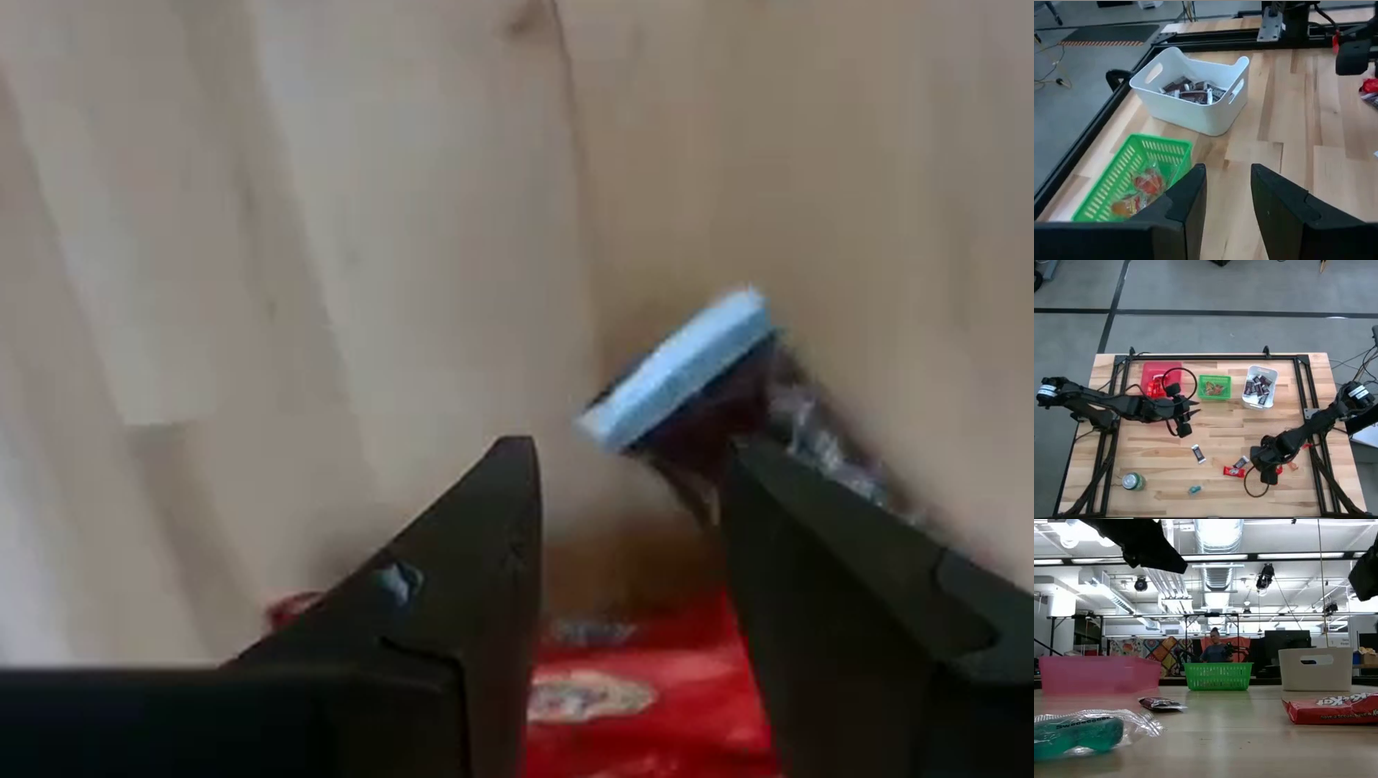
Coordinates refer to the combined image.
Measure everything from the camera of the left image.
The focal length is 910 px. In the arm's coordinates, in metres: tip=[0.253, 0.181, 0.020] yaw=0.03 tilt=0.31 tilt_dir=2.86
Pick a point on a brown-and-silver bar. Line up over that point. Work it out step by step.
Brown-and-silver bar: pixel (725, 393)
Going straight down, the gripper lands at: (677, 436)
Offset right in the picture ≈ 0.005 m
Offset up in the picture ≈ 0.007 m
Picture right, in the arm's axes = (cos(yaw), sin(yaw)) = (cos(0.03), sin(0.03)) = (1.000, 0.030)
Picture up, in the arm's axes = (-sin(yaw), cos(yaw)) = (-0.030, 1.000)
Move = offset right × picture right + offset up × picture up = 0.005 × (1.000, 0.030) + 0.007 × (-0.030, 1.000) = (0.005, 0.007) m
Target = tip + move = (0.253, 0.181) + (0.005, 0.007) = (0.258, 0.188) m
Length of the move = √(0.005² + 0.007²) = 0.009 m
Already lined up (within 0.02 m)? 0.009 < 0.02, so yes
